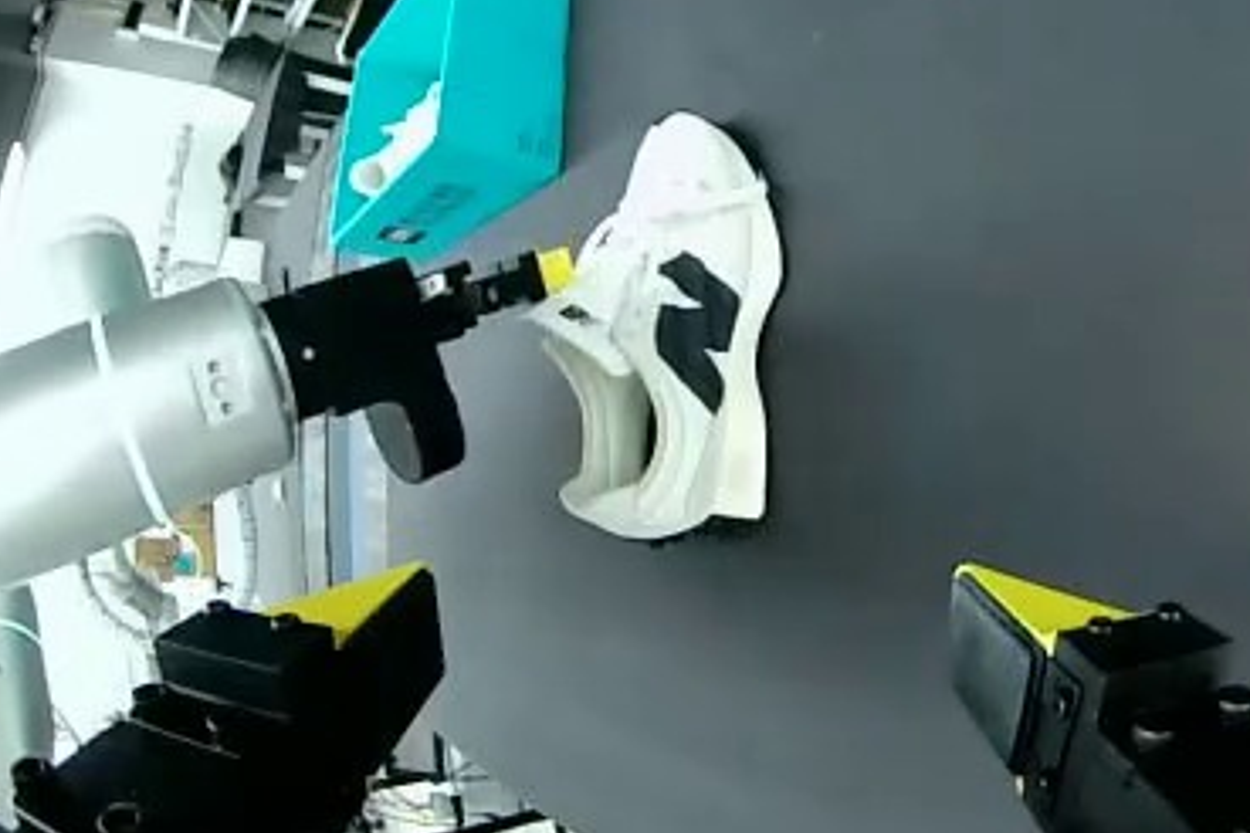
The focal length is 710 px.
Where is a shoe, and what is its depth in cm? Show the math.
Pixel: (655, 333)
Edges: (533, 317), (759, 331)
Size in the image = √((759 − 533)² + (331 − 317)²) = 226 px
True size ≈ 14.4 cm
Distance from the camera = focal length × true size / size in the image = 710 × 14.4 / 226 = 45.2 cm
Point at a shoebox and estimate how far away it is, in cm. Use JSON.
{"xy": [472, 28], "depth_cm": 63.6}
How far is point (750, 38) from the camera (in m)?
0.513
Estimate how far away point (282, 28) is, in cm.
415.3
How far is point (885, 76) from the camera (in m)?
0.419
